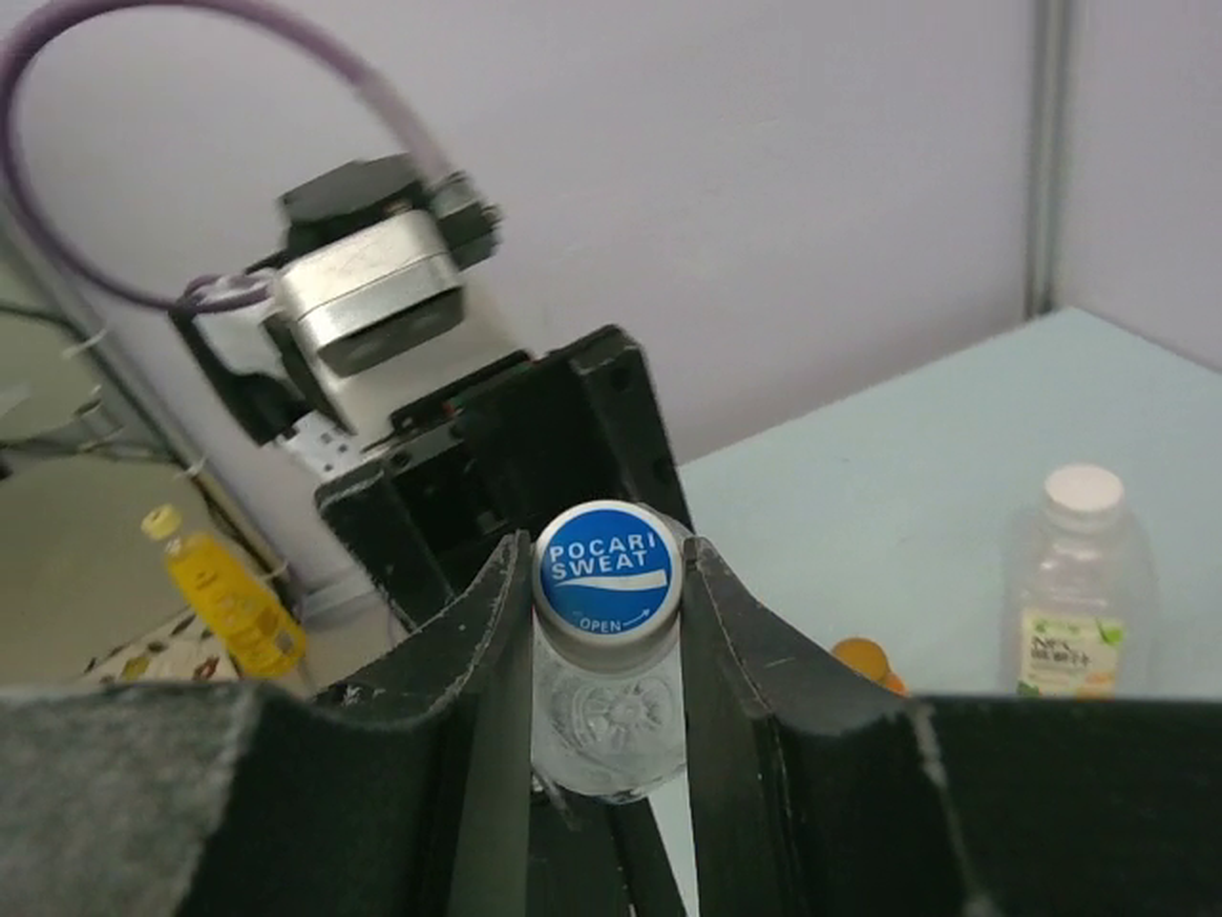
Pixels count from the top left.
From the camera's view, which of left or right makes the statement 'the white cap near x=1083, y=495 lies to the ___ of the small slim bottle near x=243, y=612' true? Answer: Right.
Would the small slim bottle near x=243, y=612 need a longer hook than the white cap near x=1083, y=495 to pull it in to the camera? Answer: Yes.
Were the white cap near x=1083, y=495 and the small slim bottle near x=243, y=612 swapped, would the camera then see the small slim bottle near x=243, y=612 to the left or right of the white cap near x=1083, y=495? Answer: Right.
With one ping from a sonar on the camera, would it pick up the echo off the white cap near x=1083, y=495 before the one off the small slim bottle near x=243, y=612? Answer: Yes.
